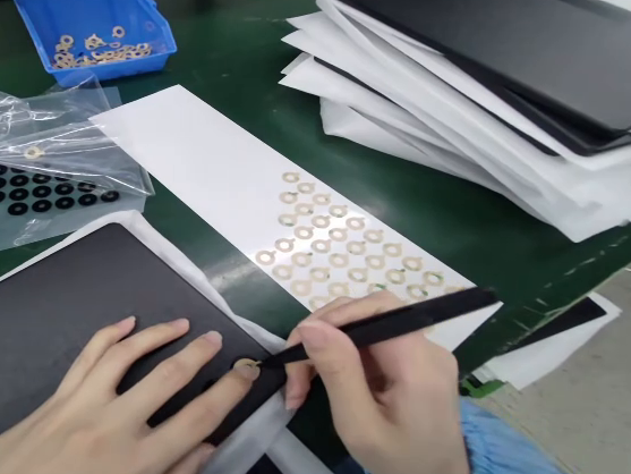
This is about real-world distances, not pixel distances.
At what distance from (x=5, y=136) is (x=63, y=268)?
0.17 metres

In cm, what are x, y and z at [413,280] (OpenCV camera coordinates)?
(5.8, 3.6, 27.1)

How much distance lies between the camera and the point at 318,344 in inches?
6.36

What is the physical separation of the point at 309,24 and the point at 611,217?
0.29 m

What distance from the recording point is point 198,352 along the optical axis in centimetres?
16.9

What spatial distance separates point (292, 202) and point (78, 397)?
0.662 feet

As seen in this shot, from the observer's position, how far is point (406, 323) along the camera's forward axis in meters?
0.16

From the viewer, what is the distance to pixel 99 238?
7.76 inches

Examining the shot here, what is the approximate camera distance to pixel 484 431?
0.695 ft

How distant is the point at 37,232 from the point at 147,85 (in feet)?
0.70

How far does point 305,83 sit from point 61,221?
249 millimetres

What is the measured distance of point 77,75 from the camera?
0.788 ft

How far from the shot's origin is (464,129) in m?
0.27

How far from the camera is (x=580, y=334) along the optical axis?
0.84m

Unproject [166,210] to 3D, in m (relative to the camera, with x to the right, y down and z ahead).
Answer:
(-0.105, -0.025, 0.236)

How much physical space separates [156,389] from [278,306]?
0.10 meters

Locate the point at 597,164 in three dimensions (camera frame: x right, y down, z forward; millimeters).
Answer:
(147, -57, 255)

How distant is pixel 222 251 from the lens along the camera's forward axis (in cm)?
23.3
